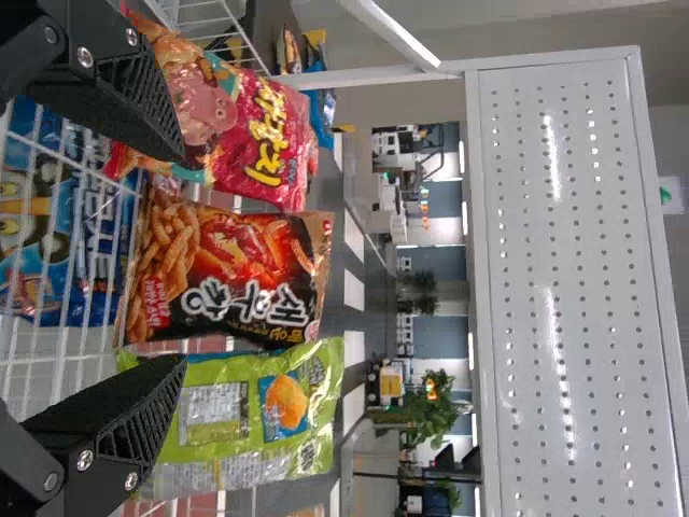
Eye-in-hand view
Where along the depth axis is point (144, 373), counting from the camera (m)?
0.142 metres.
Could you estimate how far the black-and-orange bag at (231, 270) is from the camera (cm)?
42.6 centimetres.
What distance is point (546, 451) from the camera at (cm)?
40.8 centimetres.
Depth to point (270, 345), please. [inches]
17.2 inches.
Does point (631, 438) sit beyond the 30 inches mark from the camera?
No.
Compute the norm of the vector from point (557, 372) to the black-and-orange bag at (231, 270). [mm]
340 millimetres.
